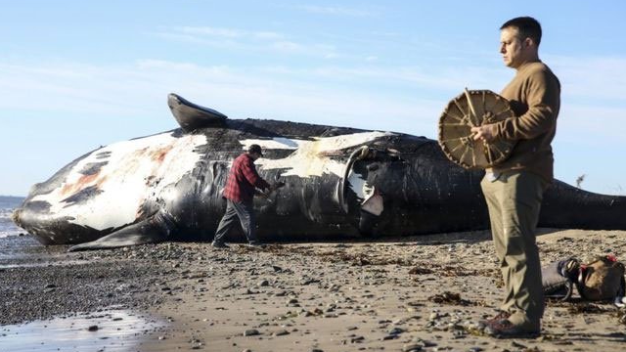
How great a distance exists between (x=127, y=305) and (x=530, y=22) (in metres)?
4.16

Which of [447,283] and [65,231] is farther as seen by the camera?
[65,231]

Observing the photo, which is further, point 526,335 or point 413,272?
point 413,272

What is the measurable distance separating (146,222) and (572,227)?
6602mm

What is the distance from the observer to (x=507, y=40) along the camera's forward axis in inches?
228

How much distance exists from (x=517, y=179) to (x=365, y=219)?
788 centimetres

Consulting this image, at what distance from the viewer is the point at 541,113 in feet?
18.0

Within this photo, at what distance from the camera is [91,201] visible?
15.9 metres

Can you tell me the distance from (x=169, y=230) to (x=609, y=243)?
22.5 feet

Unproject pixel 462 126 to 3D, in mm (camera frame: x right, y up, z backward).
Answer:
(981, 325, -6019)

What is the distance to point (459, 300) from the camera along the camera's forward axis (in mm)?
7049

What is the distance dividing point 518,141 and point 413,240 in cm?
757

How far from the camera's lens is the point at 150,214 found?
593 inches

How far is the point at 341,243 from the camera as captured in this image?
13.3 meters

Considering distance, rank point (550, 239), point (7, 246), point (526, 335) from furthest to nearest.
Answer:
1. point (7, 246)
2. point (550, 239)
3. point (526, 335)

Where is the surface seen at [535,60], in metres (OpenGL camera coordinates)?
(1.40, 0.73, -5.75)

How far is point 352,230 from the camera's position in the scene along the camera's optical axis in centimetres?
1357

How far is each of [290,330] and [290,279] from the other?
298cm

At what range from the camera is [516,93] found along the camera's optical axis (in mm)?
5741

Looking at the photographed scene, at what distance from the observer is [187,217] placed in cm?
1466

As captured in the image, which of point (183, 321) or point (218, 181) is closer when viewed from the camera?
point (183, 321)

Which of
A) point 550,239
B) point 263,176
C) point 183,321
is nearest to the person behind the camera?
point 183,321

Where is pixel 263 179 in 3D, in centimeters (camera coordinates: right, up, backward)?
(-77, -5, -1419)
